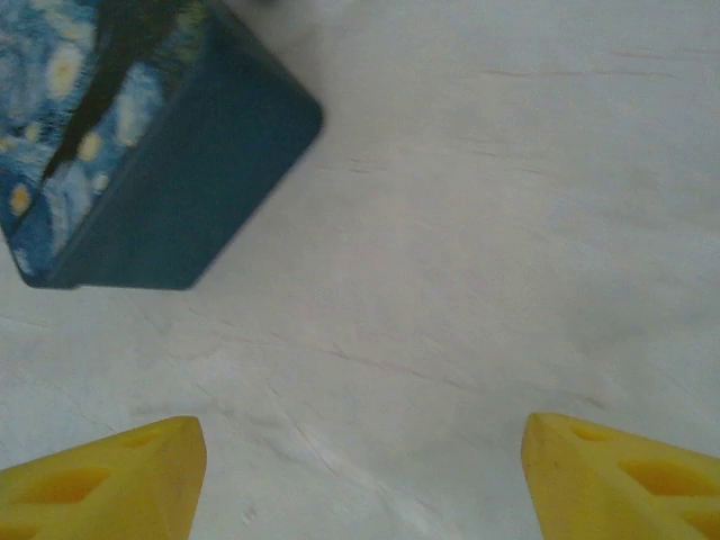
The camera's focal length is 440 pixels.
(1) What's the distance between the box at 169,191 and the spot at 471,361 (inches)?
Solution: Somewhere around 5.2 inches.
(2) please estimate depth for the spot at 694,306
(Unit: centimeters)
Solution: It's about 13.6 centimeters away.
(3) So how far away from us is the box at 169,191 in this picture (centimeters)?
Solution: The depth is 17.1 centimeters.
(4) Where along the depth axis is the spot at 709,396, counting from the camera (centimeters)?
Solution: Depth: 13.2 centimeters.
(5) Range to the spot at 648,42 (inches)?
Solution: Somewhere near 5.8 inches.
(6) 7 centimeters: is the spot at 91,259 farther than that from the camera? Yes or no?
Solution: yes
